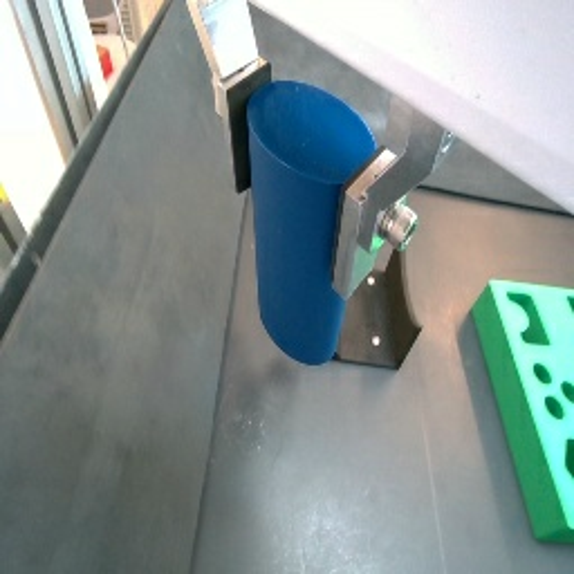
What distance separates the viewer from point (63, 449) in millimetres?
265

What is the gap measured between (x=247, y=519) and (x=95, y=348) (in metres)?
0.193

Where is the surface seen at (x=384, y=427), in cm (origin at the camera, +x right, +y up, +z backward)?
(12.3, -12.4, -41.1)

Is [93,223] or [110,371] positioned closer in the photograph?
[110,371]

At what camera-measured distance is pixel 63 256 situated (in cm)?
30.6

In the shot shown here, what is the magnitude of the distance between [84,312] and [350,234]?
274 millimetres

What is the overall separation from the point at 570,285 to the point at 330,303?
0.590 metres

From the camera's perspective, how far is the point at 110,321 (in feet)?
1.059

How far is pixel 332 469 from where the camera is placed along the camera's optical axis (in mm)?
383

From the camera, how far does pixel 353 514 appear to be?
1.190 feet

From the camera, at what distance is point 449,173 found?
2.053 ft

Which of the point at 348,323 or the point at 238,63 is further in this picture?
the point at 348,323

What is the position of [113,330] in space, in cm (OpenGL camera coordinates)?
(-15.5, -3.1, -32.2)

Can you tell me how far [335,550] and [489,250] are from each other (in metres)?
0.443

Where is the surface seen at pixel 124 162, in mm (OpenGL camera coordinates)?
(-174, 104, -387)

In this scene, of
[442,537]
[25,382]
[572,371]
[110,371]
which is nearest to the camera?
[25,382]

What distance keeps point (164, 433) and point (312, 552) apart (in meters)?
0.170

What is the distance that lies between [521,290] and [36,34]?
64.2 centimetres

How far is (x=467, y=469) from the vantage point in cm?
39.7

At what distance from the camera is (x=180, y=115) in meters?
0.486

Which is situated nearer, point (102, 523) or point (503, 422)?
point (102, 523)

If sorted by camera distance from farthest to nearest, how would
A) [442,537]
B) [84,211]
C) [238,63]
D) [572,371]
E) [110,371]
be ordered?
[572,371] → [442,537] → [84,211] → [110,371] → [238,63]

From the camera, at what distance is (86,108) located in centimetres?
45.0
